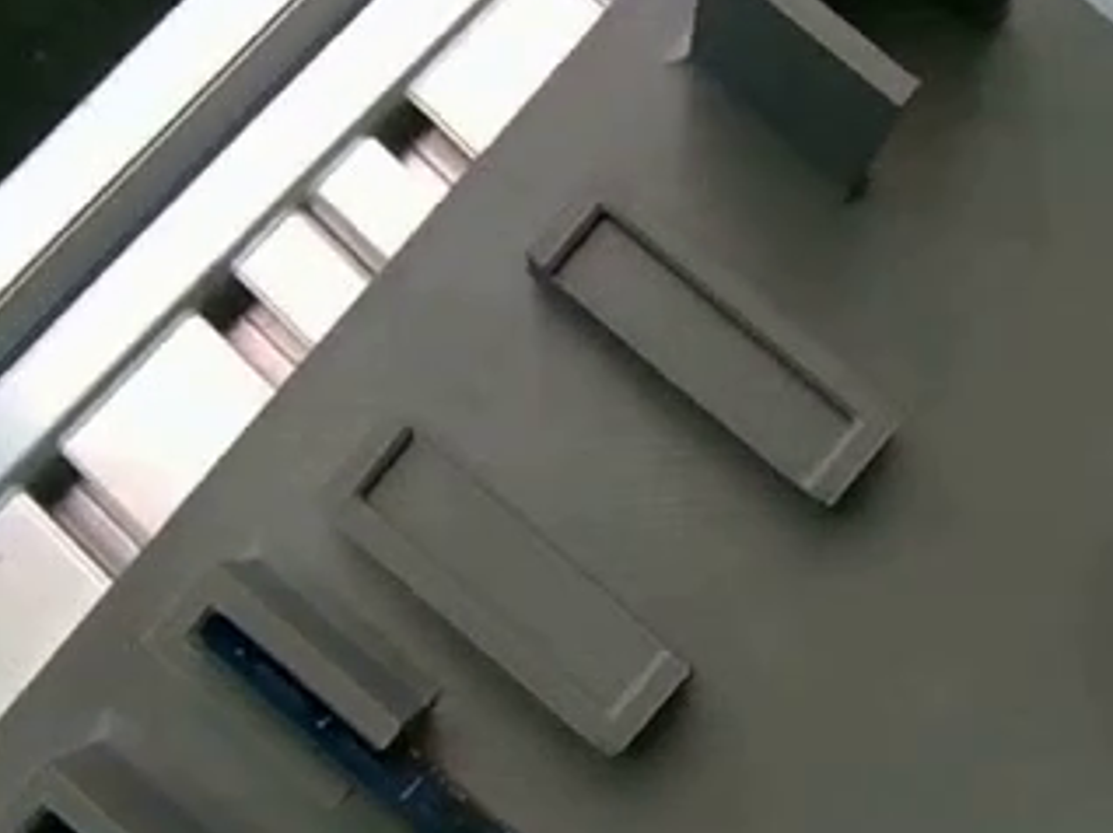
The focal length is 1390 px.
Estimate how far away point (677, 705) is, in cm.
21.1
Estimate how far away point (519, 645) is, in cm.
20.1
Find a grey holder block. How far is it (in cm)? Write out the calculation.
Position in the image: (687, 316)
Opposite edges: (565, 221), (866, 461)
Size in pixels = √((866 - 565)² + (461 - 221)²) = 385 px
Real size ≈ 5.6 cm
Distance from the camera = focal length · real size / size in pixels = 1390 · 5.6 / 385 = 20.2 cm
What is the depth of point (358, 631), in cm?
21.0
